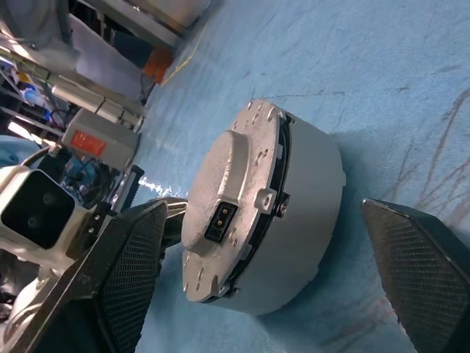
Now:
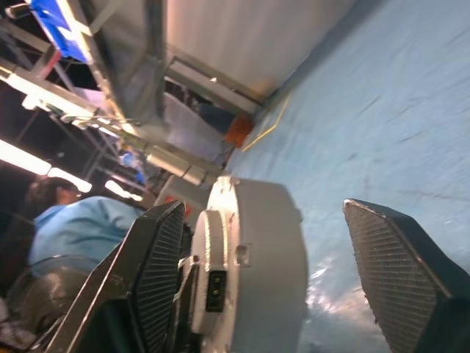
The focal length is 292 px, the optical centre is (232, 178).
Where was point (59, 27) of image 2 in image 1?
out of view
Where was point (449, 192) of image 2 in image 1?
[306, 91]
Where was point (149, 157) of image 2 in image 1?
[54, 88]
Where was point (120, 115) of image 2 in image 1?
[8, 33]
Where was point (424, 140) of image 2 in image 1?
[298, 50]
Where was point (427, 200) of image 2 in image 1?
[291, 100]
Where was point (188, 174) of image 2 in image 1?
[102, 110]
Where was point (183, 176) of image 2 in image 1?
[97, 112]
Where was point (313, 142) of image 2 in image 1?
[219, 66]
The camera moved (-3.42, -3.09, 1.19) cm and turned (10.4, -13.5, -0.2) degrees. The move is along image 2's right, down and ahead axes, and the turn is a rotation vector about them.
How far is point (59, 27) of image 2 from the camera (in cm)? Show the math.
In image 1: out of view, so can't triangulate
Depth ≈ 56.7 cm
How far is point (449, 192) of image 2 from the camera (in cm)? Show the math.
In image 1: (306, 91)
Lens distortion: small
Corrected for the turn = (306, 91) rotated by (-10.4, 13.5, 0.2) degrees = (381, 142)
Shift in x = 381 - 449 = -68 px
Pixels from centre = 381 - 232 = 149 px
Depth = (focal length × move right - pixels from centre × move ahead) / shift = (292 × (-3.42) - 149 × 1.19) / (-68) = (-998.64 - 177.31) / (-68) = -1175.95 / (-68) = 17.3 cm
